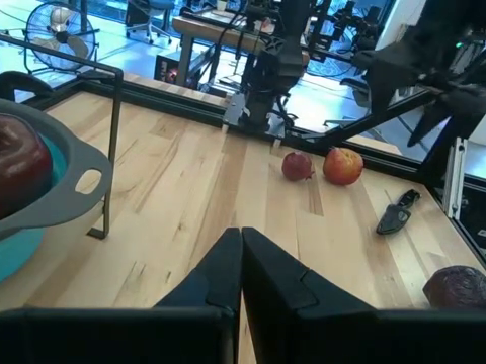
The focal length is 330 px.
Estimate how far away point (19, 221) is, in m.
0.174
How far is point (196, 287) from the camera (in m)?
0.065
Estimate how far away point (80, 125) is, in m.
0.550
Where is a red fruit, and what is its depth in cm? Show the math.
Pixel: (297, 162)
Endpoints: (281, 166), (312, 166)
Size in pixels = 312 - 281 = 31 px
Real size ≈ 4.9 cm
Distance from the camera = focal length * real size / size in pixels = 330 * 4.9 / 31 = 52.2 cm
